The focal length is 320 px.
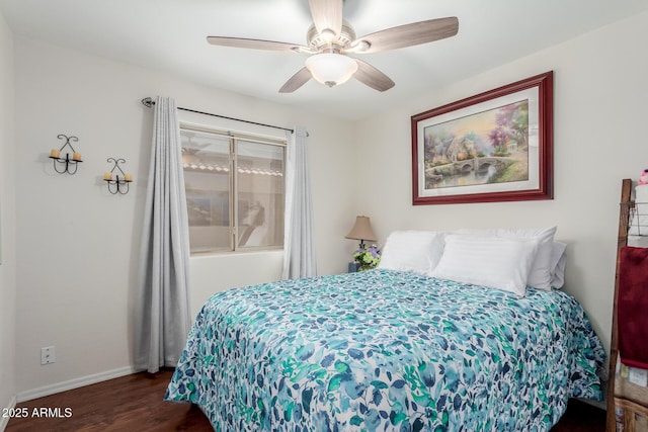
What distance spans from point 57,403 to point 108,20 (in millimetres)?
2502

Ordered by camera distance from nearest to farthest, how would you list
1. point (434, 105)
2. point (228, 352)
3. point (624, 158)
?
point (228, 352) → point (624, 158) → point (434, 105)

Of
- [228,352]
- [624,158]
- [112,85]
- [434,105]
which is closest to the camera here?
[228,352]

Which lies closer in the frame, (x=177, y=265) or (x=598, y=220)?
(x=598, y=220)

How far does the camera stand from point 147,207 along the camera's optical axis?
8.30 feet

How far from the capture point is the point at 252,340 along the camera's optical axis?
4.64ft

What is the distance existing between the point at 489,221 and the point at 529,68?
119 cm

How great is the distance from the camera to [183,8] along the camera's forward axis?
1868 millimetres

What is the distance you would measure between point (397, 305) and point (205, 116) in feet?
7.74

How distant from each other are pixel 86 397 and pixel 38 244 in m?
1.10

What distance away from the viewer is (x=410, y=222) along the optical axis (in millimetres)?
3316

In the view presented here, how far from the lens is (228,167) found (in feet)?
10.4

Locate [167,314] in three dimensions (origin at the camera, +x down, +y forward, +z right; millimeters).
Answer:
(791, 2578, -1260)

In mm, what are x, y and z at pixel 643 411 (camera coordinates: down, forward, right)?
(883, 1446, 1444)

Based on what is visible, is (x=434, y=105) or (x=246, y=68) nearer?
(x=246, y=68)

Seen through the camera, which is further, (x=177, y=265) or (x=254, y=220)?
(x=254, y=220)

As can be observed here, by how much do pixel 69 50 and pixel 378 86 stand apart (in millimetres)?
2251

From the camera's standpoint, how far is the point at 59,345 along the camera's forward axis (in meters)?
2.27

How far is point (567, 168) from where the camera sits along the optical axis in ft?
7.29

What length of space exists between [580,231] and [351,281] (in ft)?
5.18

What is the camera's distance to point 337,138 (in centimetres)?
388

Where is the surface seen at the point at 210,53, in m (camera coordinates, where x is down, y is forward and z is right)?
(-1.20, 2.37, -0.84)

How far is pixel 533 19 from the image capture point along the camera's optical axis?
1.99 meters
